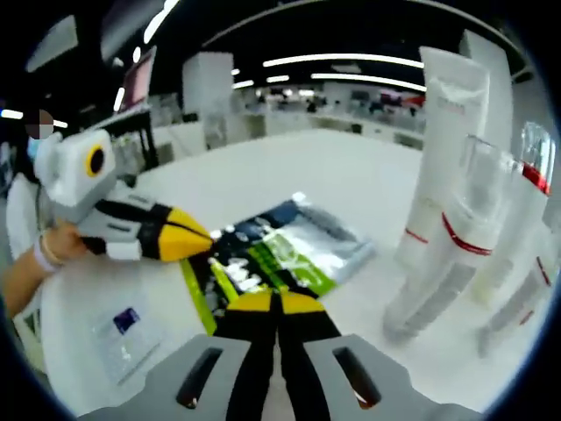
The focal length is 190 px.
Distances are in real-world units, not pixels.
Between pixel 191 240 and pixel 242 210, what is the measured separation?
89 millimetres

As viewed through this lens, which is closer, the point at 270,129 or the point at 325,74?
the point at 270,129

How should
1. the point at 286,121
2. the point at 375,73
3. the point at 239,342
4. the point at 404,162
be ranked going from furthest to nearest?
1. the point at 375,73
2. the point at 286,121
3. the point at 404,162
4. the point at 239,342

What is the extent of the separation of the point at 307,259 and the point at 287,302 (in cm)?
7.0

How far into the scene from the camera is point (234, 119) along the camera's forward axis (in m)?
3.14

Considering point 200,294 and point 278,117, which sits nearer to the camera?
point 200,294

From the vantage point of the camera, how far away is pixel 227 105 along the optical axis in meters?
3.52

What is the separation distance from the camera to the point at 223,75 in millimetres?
3187

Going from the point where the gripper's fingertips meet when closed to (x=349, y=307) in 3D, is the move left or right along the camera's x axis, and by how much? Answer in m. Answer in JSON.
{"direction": "right", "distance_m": 0.042}

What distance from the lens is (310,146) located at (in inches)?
21.69

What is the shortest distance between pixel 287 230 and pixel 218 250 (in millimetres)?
75

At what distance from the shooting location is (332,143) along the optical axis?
607 millimetres

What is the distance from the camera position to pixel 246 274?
0.15 m

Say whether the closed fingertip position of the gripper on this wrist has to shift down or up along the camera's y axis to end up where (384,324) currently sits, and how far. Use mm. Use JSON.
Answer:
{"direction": "down", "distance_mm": 28}

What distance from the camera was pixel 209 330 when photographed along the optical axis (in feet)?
0.34

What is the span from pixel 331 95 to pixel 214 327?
4870mm

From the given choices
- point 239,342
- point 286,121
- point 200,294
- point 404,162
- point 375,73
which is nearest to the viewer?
point 239,342

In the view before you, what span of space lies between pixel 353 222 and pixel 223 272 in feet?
0.51

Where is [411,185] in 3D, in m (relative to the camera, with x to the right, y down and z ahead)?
(0.278, -0.052, 0.314)

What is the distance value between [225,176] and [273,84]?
4.80 metres

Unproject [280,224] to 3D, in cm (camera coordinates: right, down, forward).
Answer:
(0.2, 1.5, 20.5)

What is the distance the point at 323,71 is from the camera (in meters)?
3.50

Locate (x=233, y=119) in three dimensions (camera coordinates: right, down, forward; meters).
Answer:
(-0.840, -1.703, 3.130)

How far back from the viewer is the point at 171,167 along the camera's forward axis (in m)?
0.42

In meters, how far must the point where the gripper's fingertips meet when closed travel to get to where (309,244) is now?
0.06

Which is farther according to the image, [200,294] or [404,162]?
[404,162]

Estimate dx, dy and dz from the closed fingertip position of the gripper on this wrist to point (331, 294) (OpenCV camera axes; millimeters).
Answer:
(30, 10, 3)
